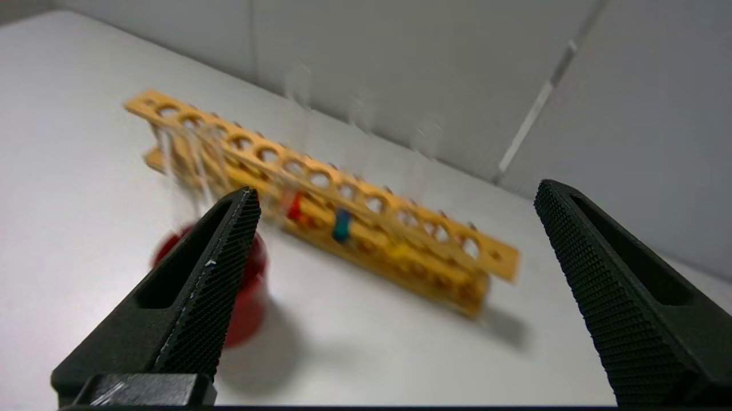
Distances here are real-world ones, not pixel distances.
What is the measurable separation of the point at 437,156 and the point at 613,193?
0.735ft

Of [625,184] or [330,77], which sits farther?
[330,77]

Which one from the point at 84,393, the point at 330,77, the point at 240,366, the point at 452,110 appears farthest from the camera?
the point at 330,77

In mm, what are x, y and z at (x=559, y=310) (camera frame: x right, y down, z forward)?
(206, 109, 400)

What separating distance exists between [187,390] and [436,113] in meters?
0.469

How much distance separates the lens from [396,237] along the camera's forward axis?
1.320ft

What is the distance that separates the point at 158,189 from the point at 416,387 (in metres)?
0.344

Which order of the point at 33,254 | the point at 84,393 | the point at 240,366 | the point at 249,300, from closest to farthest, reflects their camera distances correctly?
the point at 84,393, the point at 249,300, the point at 240,366, the point at 33,254

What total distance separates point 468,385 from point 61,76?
25.90 inches

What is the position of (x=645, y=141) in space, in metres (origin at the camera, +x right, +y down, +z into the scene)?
(0.301, -0.075, 0.401)

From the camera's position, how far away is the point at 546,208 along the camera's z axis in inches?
4.67

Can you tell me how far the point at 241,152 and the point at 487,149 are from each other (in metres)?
0.311

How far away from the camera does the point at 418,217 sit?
0.338 meters

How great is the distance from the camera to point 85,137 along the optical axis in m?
0.453

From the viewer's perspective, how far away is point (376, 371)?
327 millimetres

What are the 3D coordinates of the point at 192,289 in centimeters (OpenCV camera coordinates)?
(-3.9, 1.8, 8.2)

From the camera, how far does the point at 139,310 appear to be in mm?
77

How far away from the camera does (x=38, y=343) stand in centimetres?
29.6

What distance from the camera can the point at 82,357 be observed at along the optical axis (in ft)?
0.221

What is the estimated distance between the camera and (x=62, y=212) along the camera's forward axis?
378 mm

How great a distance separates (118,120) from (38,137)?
8.5 centimetres

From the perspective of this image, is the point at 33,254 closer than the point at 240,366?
No
